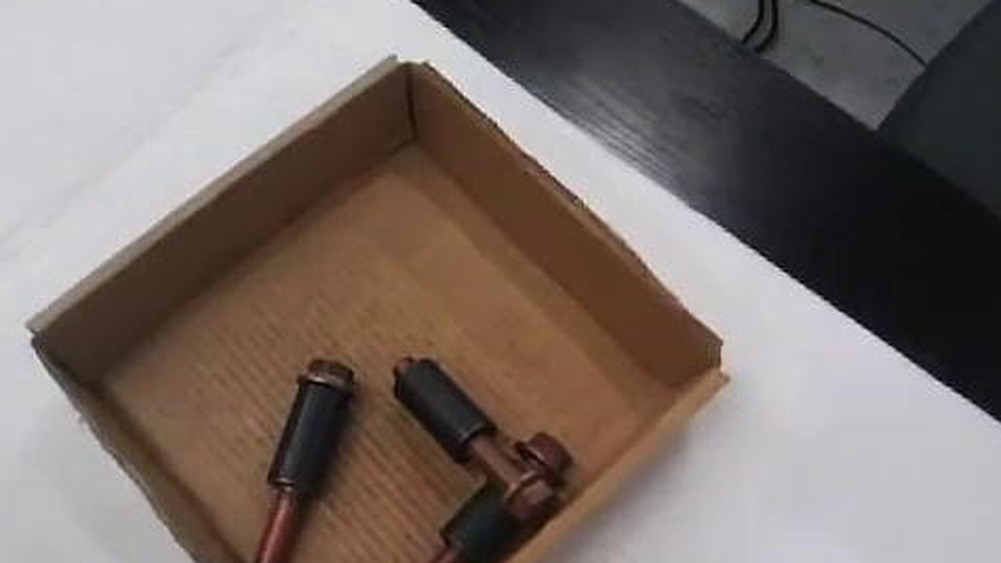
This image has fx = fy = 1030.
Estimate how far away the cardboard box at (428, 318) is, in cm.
31.8
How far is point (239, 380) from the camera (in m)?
0.346
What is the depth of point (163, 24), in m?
0.395
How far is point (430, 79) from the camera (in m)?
0.346
